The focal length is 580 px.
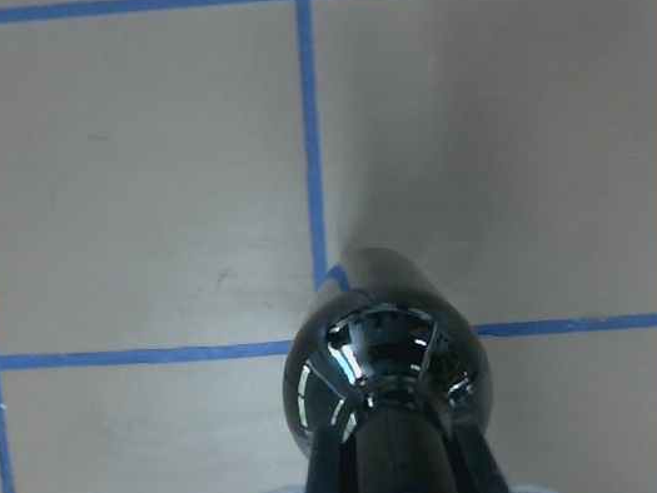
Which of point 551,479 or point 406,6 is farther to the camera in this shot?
point 551,479

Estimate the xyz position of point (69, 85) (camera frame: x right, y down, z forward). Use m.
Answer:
(-0.174, -0.108, 0.398)

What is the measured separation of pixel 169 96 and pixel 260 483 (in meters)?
0.28

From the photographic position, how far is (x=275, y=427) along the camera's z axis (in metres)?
0.42

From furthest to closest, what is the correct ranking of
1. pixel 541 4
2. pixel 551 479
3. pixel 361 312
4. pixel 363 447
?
pixel 551 479 → pixel 541 4 → pixel 361 312 → pixel 363 447

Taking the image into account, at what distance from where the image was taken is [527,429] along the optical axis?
0.41m

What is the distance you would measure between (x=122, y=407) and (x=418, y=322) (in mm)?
313

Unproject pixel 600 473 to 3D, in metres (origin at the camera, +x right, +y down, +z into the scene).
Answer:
(0.197, 0.165, 0.411)

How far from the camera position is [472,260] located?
0.40 m

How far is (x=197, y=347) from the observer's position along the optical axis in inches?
16.34

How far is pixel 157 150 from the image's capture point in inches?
15.76

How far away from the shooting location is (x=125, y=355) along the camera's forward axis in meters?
0.42

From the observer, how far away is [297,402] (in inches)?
7.40

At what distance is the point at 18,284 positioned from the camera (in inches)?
16.40

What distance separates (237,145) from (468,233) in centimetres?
16.9

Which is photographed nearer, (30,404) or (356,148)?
(356,148)

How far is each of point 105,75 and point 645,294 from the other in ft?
1.31

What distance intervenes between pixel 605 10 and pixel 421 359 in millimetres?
316

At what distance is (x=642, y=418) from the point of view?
40.4 cm

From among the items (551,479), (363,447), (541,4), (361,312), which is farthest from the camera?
(551,479)

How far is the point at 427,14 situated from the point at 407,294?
0.840ft

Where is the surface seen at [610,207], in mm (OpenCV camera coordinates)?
(193, -27, 388)

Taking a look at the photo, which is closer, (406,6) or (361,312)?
(361,312)
